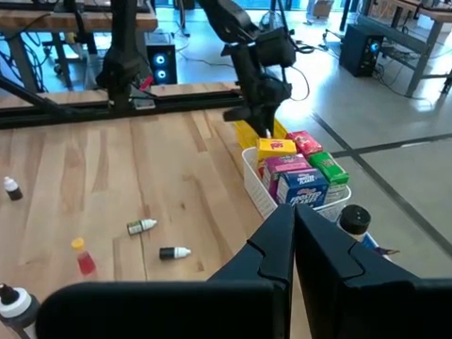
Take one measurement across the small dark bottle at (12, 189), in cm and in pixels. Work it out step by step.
Real size ≈ 4.4 cm
Edge pixels: (5, 177), (18, 199)
Apparent size = √((18 - 5)² + (199 - 177)²) = 26 px
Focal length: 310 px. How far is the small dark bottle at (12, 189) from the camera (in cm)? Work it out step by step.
Distance from the camera = focal length × real size / apparent size = 310 × 4.4 / 26 = 52.5 cm
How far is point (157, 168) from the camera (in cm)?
66.9
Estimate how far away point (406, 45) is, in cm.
310.9
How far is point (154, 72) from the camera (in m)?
2.399
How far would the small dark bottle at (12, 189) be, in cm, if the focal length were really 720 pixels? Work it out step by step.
Distance from the camera = focal length × real size / apparent size = 720 × 4.4 / 26 = 121.8 cm
